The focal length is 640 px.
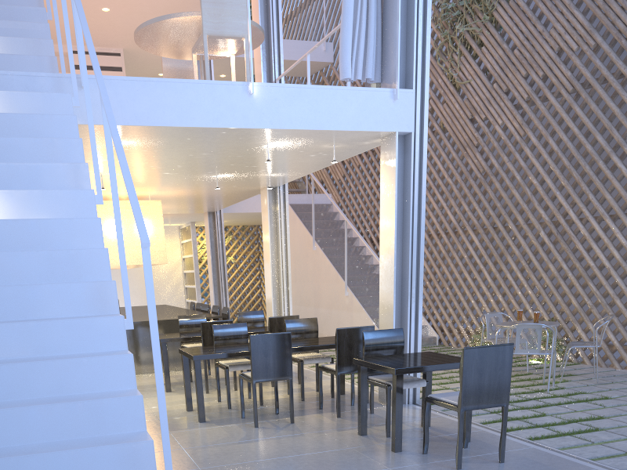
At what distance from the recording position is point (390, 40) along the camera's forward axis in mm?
3345

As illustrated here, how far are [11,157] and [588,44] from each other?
3.60 meters

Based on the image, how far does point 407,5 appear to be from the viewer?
133 inches

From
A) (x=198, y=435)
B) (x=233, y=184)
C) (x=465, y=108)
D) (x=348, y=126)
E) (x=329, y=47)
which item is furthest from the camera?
(x=329, y=47)

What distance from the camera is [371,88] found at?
3.23 metres

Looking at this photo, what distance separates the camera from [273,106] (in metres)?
3.06

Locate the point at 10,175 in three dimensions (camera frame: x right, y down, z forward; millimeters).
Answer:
(-963, -178, 2245)

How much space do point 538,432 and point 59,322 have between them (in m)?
1.90

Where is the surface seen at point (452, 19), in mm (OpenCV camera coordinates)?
(1031, -1477, 5916)

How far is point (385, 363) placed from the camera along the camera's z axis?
8.22 ft

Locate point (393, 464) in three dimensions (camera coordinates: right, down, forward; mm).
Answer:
(292, 768, 2195)

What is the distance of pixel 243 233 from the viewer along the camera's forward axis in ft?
29.5

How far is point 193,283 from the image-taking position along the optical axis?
8.04 m

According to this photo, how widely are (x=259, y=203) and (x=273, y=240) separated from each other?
2067 millimetres

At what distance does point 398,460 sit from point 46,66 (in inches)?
89.3

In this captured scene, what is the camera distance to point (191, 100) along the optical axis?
294 cm

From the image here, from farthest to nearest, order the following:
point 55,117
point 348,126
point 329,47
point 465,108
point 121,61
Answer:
point 329,47
point 121,61
point 465,108
point 348,126
point 55,117

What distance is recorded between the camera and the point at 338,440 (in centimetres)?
256

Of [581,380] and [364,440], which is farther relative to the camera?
[581,380]

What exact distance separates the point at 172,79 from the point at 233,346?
3.78ft

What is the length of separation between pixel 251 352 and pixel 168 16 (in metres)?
1.48

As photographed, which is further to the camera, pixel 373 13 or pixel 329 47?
pixel 329 47

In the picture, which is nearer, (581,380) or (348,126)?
(348,126)
